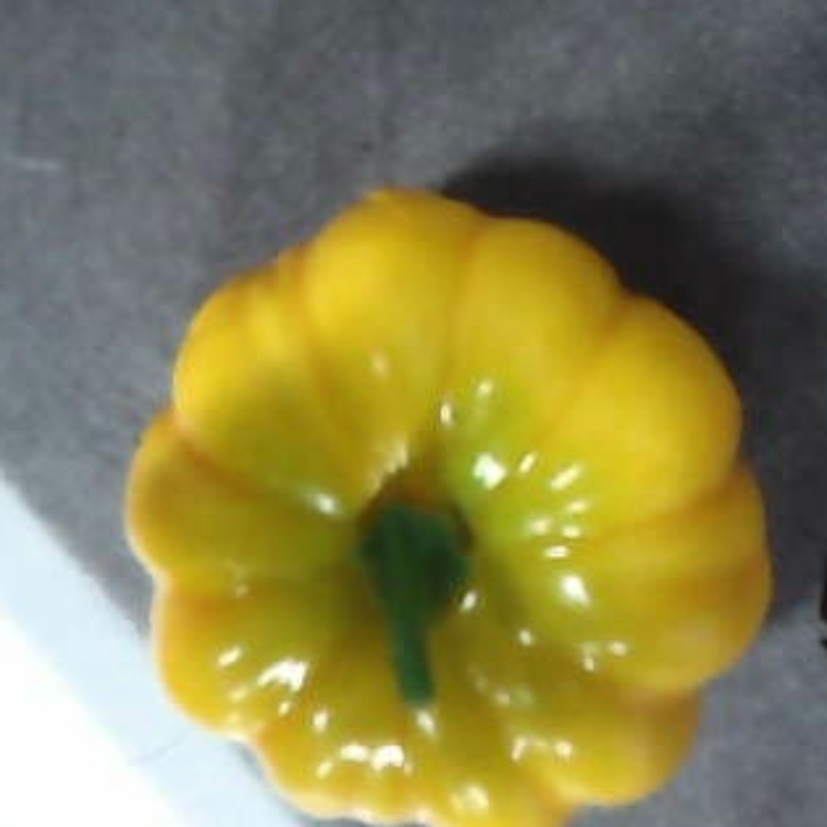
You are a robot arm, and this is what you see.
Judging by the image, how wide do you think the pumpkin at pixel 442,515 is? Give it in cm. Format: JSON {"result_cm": 7.1}
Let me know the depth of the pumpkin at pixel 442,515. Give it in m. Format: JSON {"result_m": 0.134}
